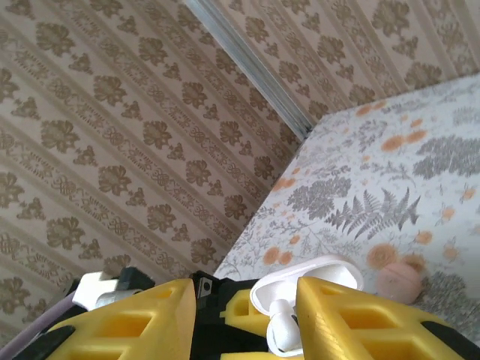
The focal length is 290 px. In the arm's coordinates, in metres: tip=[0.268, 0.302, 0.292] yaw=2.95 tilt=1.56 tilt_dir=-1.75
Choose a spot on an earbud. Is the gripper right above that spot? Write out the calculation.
Earbud: pixel (286, 331)
Spot straight below the gripper: below the picture
Gap right in the picture: about -0.019 m
Gap up in the picture: about 0.022 m
Picture right, in the arm's axes = (cos(yaw), sin(yaw)) = (cos(2.95), sin(2.95)) = (-0.982, 0.190)
Picture up, in the arm's axes = (-sin(yaw), cos(yaw)) = (-0.190, -0.982)
Move = gap right * picture right + gap up * picture up = -0.019 * (-0.982, 0.190) + 0.022 * (-0.190, -0.982) = (0.014, -0.025) m
Target = tip + move = (0.268, 0.302) + (0.014, -0.025) = (0.282, 0.277) m
Length of the move = sqrt(0.014^2 + (-0.025)^2) = 0.029 m
Lined up (within 0.02 m)? 0.029 >= 0.02, so no
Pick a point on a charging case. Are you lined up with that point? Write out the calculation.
Charging case: pixel (335, 269)
Spot straight below the gripper: below the picture
Gap right in the picture: about 0.017 m
Gap up in the picture: about 0.034 m
Picture right, in the arm's axes = (cos(yaw), sin(yaw)) = (cos(2.95), sin(2.95)) = (-0.982, 0.190)
Picture up, in the arm's axes = (-sin(yaw), cos(yaw)) = (-0.190, -0.982)
Move = gap right * picture right + gap up * picture up = 0.017 * (-0.982, 0.190) + 0.034 * (-0.190, -0.982) = (-0.023, -0.030) m
Target = tip + move = (0.268, 0.302) + (-0.023, -0.030) = (0.245, 0.272) m
Length of the move = sqrt((-0.023)^2 + (-0.030)^2) = 0.038 m
Lined up (within 0.02 m)? 0.038 >= 0.02, so no
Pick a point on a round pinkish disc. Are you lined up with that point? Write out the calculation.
Round pinkish disc: pixel (399, 283)
Spot straight below the gripper: below the picture
Gap right in the picture: about 0.016 m
Gap up in the picture: about 0.174 m
Picture right, in the arm's axes = (cos(yaw), sin(yaw)) = (cos(2.95), sin(2.95)) = (-0.982, 0.190)
Picture up, in the arm's axes = (-sin(yaw), cos(yaw)) = (-0.190, -0.982)
Move = gap right * picture right + gap up * picture up = 0.016 * (-0.982, 0.190) + 0.174 * (-0.190, -0.982) = (-0.049, -0.168) m
Target = tip + move = (0.268, 0.302) + (-0.049, -0.168) = (0.219, 0.134) m
Length of the move = sqrt((-0.049)^2 + (-0.168)^2) = 0.175 m
Lined up (within 0.02 m)? 0.175 >= 0.02, so no
